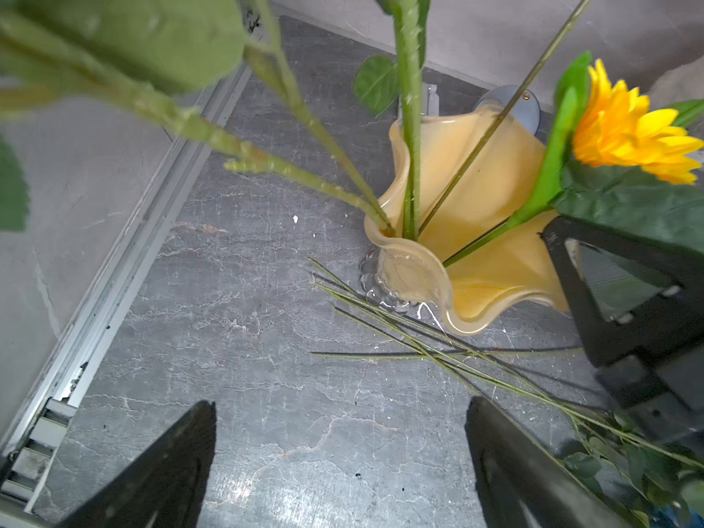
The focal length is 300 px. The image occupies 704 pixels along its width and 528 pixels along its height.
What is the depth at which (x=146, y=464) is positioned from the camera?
6.8cm

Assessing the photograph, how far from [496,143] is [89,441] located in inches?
18.90

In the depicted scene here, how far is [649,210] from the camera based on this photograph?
15.3cm

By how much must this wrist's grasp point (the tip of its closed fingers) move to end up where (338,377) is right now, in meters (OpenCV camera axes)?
(-0.014, 0.082, 0.268)

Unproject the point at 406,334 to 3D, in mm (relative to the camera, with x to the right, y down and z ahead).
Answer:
(70, 84, 389)

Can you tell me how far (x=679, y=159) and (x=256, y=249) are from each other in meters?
0.38

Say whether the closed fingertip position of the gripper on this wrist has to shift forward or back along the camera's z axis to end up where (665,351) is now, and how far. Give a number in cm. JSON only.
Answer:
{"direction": "forward", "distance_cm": 3.9}

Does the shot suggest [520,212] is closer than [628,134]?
No

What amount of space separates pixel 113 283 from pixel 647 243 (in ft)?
1.68

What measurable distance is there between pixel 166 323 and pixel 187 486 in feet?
1.07

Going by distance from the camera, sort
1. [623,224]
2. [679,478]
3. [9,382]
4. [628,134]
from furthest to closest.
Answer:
[679,478] → [9,382] → [623,224] → [628,134]

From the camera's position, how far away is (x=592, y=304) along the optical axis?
165mm

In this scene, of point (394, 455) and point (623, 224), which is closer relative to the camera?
point (623, 224)

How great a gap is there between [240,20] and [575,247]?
203mm

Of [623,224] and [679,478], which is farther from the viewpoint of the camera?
[679,478]

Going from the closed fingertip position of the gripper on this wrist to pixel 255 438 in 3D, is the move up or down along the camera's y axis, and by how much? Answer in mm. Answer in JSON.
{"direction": "down", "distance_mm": 137}

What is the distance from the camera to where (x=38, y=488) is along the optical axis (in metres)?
0.30

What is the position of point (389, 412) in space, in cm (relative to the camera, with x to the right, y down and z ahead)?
(4.4, 16.6, 36.4)

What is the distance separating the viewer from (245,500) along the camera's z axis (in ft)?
1.06

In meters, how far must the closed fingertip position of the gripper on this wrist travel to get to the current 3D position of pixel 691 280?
0.17

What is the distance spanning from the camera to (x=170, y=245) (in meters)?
0.38

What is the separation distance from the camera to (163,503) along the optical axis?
2.90 inches

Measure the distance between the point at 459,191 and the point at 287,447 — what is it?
12.30 inches

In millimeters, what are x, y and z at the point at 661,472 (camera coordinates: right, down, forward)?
(360, 227, 368)

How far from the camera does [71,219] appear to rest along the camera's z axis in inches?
13.14

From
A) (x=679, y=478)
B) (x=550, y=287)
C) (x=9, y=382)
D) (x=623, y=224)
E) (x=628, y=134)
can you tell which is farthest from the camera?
(x=679, y=478)

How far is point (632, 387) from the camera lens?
134 mm
